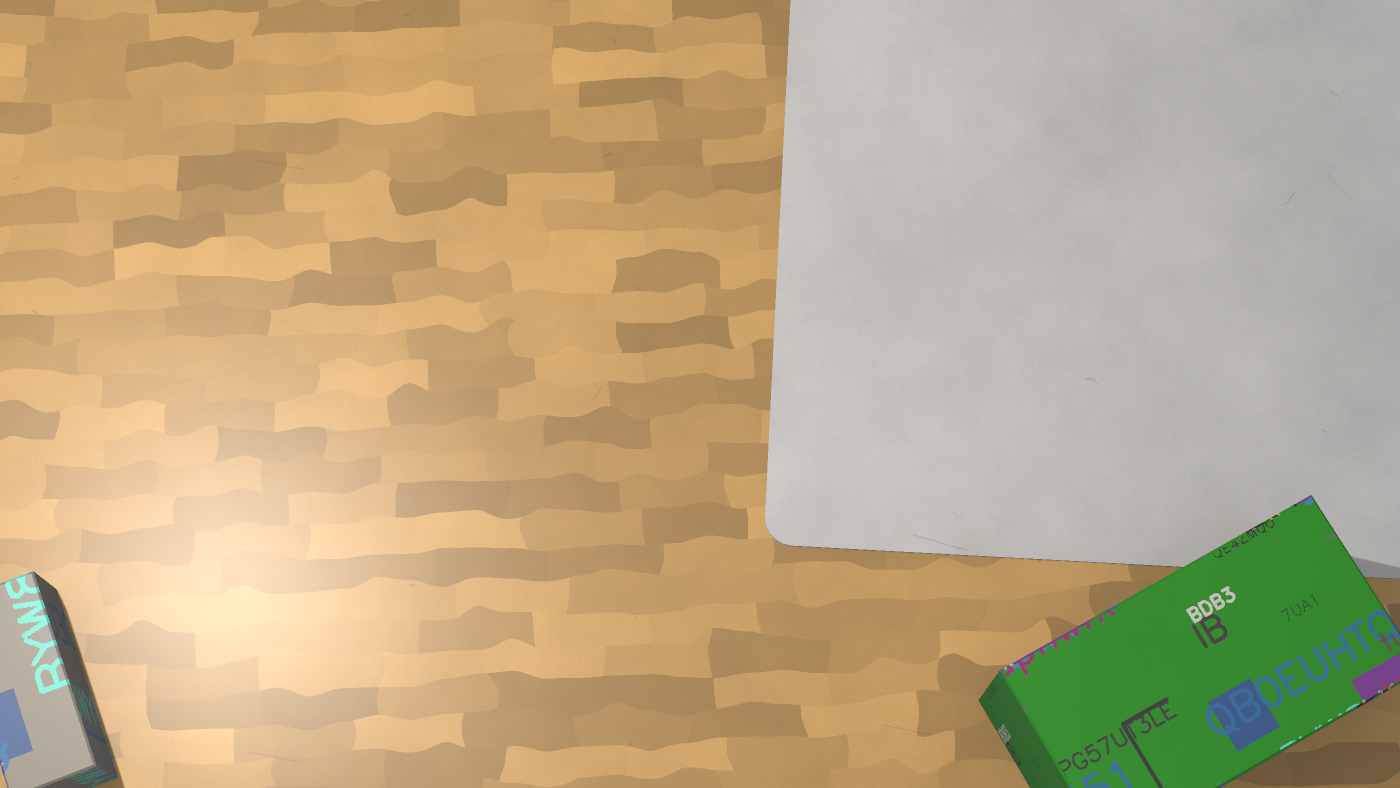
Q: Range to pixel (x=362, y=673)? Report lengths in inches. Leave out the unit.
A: 35.0
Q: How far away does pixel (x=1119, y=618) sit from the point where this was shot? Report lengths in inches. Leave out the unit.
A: 32.5
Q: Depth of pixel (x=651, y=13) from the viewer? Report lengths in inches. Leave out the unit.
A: 37.9
